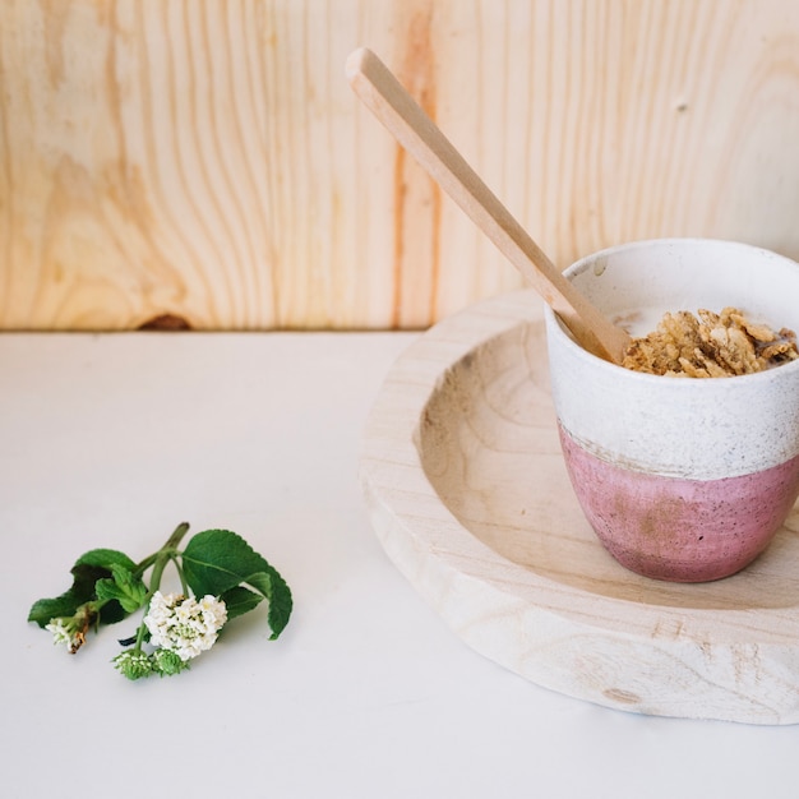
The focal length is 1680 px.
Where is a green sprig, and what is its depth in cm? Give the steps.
Location: (130, 592)
Opposite edges: (28, 620), (283, 580)
Size in the image = sqrt((283 - 28)^2 + (620 - 580)^2) = 258 px
Actual size ≈ 8.0 cm
Depth = focal length * actual size / size in the image = 1680 * 8.0 / 258 = 52.1 cm
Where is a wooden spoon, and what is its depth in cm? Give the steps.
Location: (480, 203)
Opposite edges: (350, 55), (620, 361)
Size in the image = sqrt((620 - 350)^2 + (361 - 55)^2) = 408 px
Actual size ≈ 11.6 cm
Depth = focal length * actual size / size in the image = 1680 * 11.6 / 408 = 47.8 cm
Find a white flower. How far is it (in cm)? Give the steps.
Location: (184, 623)
Opposite edges: (144, 622), (224, 623)
Size in the image = sqrt((224 - 144)^2 + (623 - 622)^2) = 80 px
Actual size ≈ 2.4 cm
Depth = focal length * actual size / size in the image = 1680 * 2.4 / 80 = 50.4 cm
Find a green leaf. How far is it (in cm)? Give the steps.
Location: (235, 569)
Opposite edges: (188, 543), (291, 608)
Size in the image = sqrt((291 - 188)^2 + (608 - 543)^2) = 122 px
Actual size ≈ 3.8 cm
Depth = focal length * actual size / size in the image = 1680 * 3.8 / 122 = 52.3 cm
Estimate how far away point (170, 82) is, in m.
0.608
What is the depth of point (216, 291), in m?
0.663
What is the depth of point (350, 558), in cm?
54.8
